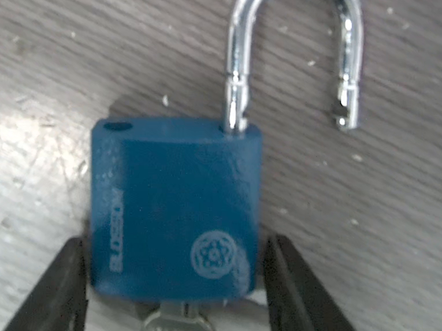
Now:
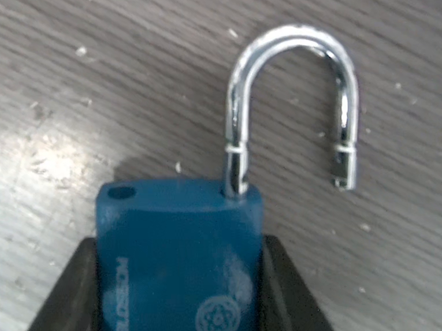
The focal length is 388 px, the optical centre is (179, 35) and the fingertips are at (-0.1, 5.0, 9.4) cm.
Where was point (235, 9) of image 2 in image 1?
out of view
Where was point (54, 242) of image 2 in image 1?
[39, 182]
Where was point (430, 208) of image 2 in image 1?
[423, 137]
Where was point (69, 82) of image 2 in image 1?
[51, 15]
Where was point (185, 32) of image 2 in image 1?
out of view
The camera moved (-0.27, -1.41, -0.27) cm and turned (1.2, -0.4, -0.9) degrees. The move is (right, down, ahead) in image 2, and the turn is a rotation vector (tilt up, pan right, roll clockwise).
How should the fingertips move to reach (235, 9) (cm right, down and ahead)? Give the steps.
In image 1: out of view, so can't triangulate
Estimated depth ≈ 9.3 cm
Right of the camera = (x − centre x) × depth / focal length = (235 − 179) × 9.3 / 388 = 1.3 cm
Down from the camera = (y − centre y) × depth / focal length = (9 − 35) × 9.3 / 388 = -0.6 cm
Offset = (right, down, depth) − fingertips = (1.3, -0.6, 9.3) − (-0.1, 5.0, 9.4) = (1.4, -5.6, -0.1) cm
Is that point where the fingertips would close? no
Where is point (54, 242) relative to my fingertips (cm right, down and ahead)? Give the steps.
In image 1: (39, 182)
Lens distortion: small
Without the rotation = (39, 182) rotated by (-1.2, 0.4, 0.9) degrees = (39, 189)
Shift in y = 189 − 242 = -53 px
Pixels from centre = 189 − 35 = 154 px
Depth = (focal length × move down − pixels from centre × move ahead) / shift = (388 × (-1.41) − 154 × (-0.27)) / (-53) = (-547.08 − (-41.58)) / (-53) = -505.5 / (-53) = 9.5 cm
Right of the camera ≈ -3.0 cm
Down from the camera ≈ 4.8 cm
Offset = (right, down, depth) − fingertips = (-3.0, 4.8, 9.5) − (-0.1, 5.0, 9.4) = (-2.9, -0.2, 0.1) cm
Is that point where the fingertips would close? maybe
